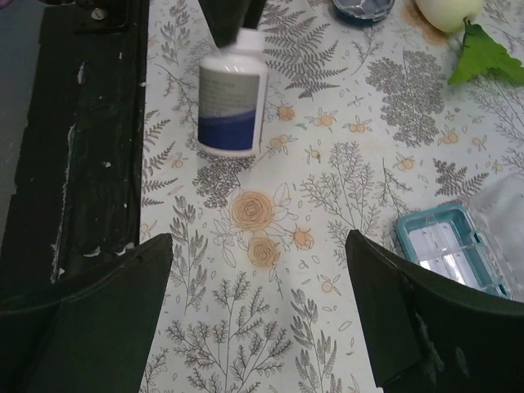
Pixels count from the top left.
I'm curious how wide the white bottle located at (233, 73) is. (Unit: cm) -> 4.6 cm
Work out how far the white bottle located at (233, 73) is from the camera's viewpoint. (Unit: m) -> Somewhere near 0.210 m.
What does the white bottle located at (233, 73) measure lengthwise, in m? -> 0.076 m end to end.
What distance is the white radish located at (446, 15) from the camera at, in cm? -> Its depth is about 35.6 cm.
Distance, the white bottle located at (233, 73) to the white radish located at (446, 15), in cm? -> It comes to 29.5 cm.
